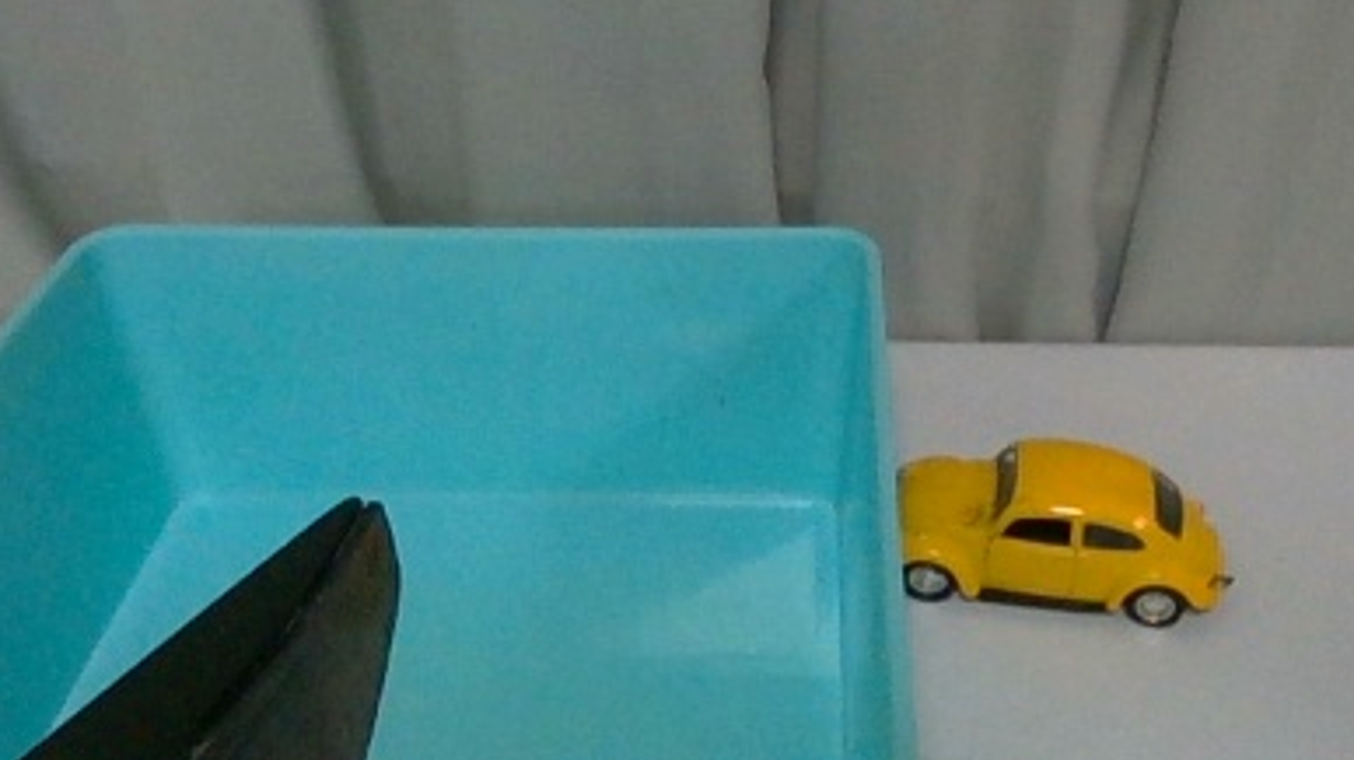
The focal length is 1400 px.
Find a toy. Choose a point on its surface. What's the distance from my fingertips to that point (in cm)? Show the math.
Where the fingertips would meet: pixel (933, 511), depth ≈ 10.2 cm
Toy: pixel (1047, 520), depth ≈ 41.3 cm
Forward = object depth - fingertip depth = 41.3 - 10.2 = 31.1 cm
Right of the fingertips ≈ 6.1 cm
Down from the fingertips ≈ 6.8 cm
Straight-line distance = sqrt(forward^2 + right^2 + down^2) = sqrt(31.1^2 + 6.1^2 + 6.8^2) = 32.4 cm
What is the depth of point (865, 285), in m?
0.406
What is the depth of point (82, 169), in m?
0.516
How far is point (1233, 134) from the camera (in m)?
0.483
